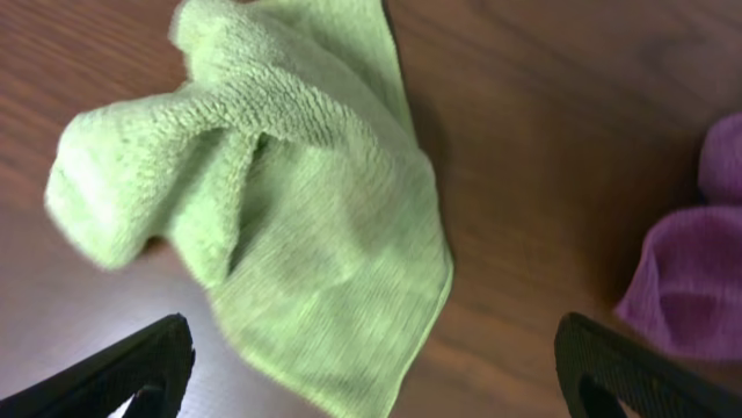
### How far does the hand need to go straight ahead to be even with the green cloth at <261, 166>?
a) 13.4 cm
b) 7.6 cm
a

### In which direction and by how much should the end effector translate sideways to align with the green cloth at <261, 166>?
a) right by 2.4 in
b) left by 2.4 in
b

